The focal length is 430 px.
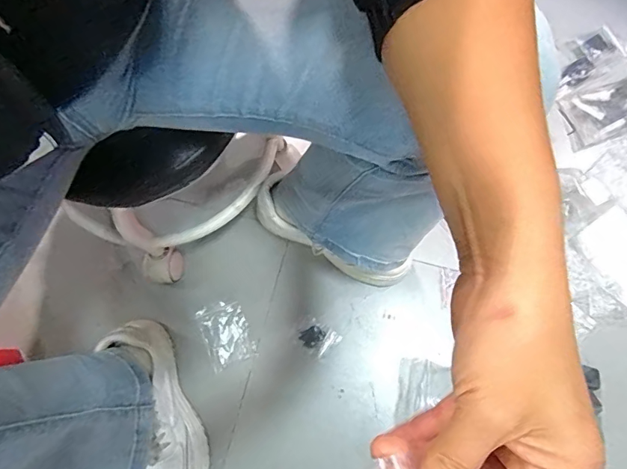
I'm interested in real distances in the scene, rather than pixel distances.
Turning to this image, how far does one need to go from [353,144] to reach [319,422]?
45.6cm

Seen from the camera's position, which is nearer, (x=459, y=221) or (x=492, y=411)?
(x=492, y=411)

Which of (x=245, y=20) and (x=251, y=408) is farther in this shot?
(x=251, y=408)

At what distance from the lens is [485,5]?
19.2 cm

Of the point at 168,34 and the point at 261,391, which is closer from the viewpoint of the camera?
the point at 168,34

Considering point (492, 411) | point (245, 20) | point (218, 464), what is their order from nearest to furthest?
point (492, 411) → point (245, 20) → point (218, 464)

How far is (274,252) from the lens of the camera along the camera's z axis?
66.7 cm

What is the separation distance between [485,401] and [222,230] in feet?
1.898

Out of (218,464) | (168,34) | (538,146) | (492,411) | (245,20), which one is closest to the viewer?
(492,411)

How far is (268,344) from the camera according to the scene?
0.637m

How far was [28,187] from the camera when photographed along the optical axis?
0.367 m

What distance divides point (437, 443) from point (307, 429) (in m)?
0.498

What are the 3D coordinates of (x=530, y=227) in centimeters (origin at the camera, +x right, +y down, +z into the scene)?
(8.4, -0.2, 16.2)

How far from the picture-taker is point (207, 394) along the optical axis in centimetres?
62.2

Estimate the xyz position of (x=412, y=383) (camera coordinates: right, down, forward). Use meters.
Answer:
(0.147, 0.220, 0.610)

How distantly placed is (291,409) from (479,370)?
0.518 m

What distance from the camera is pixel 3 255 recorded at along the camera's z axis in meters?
0.343

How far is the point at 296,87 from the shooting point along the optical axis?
1.032 feet

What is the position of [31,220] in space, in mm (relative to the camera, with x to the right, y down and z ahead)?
(-235, -11, 374)

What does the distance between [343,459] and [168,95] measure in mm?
516

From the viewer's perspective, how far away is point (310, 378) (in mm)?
626

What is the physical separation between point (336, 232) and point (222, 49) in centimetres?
24.1

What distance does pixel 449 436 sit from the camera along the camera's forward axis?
159 mm
